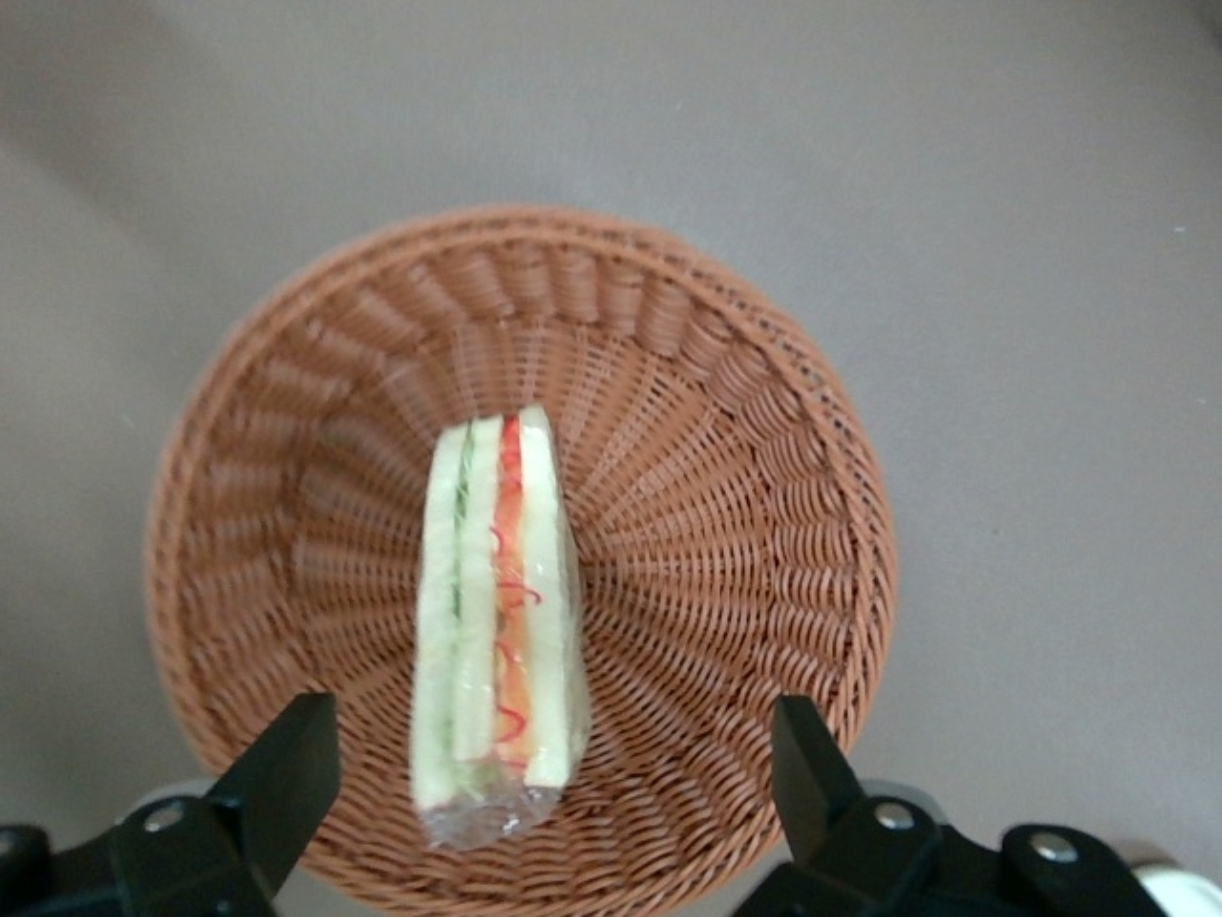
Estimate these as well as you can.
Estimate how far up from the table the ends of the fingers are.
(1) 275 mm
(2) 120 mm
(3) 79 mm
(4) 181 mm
4
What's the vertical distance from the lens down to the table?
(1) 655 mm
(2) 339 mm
2
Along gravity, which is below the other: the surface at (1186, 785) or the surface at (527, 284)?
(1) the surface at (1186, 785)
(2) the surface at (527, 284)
1
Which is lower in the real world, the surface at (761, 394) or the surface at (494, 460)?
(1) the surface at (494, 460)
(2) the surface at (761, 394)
2
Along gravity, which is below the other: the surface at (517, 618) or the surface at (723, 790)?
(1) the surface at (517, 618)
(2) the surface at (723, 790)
2
